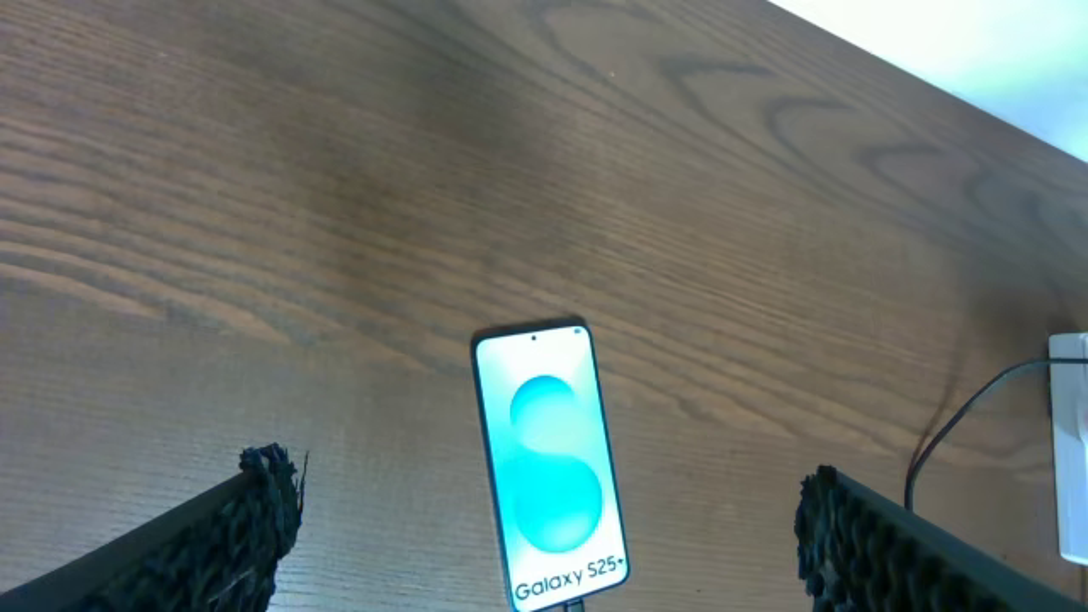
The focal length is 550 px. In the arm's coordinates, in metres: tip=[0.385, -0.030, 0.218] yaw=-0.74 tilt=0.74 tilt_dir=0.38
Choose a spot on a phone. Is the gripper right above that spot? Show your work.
Phone: at (534, 359)
Going straight down, the gripper lands at: (390, 442)
Error right in the picture ≈ 0.078 m
Error up in the picture ≈ 0.048 m
Picture right, in the arm's axes = (cos(yaw), sin(yaw)) = (cos(-0.74), sin(-0.74)) = (0.738, -0.674)
Picture up, in the arm's axes = (-sin(yaw), cos(yaw)) = (0.674, 0.738)
Move = error right · picture right + error up · picture up = 0.078 · (0.738, -0.674) + 0.048 · (0.674, 0.738) = (0.090, -0.017) m
Target = tip + move = (0.385, -0.030) + (0.090, -0.017) = (0.475, -0.047) m
Distance to move = √(0.090² + (-0.017)²) = 0.092 m
Lined up (within 0.02 m)? 0.092 ≥ 0.02, so no
